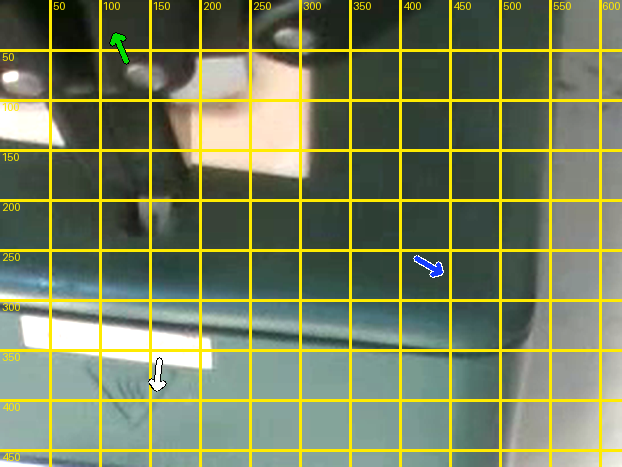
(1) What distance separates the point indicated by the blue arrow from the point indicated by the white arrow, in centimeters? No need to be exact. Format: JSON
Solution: {"result_cm": 5}
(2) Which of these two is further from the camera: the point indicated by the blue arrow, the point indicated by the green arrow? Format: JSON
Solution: {"result": "point indicated by the blue arrow"}
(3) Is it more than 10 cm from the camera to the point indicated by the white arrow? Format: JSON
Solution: {"result": true}
